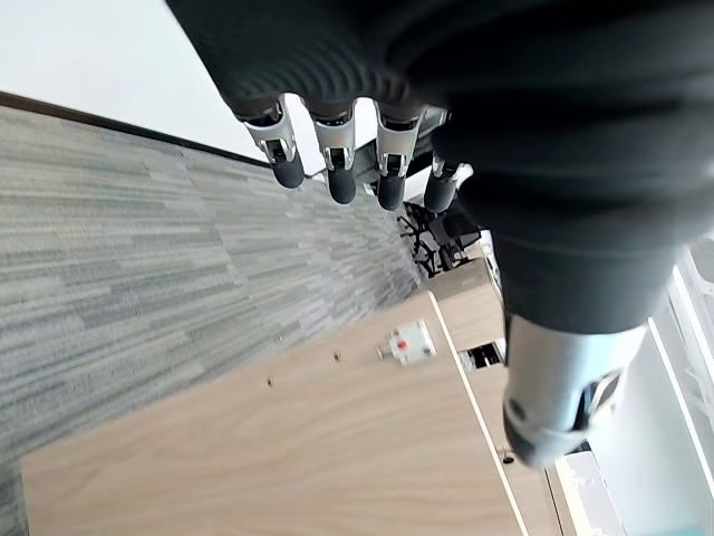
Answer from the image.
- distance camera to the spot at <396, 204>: 0.185 m
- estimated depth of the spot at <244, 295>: 1.252 m
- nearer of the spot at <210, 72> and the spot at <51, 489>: The spot at <210, 72>
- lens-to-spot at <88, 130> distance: 0.978 m
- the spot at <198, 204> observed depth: 1.238 m
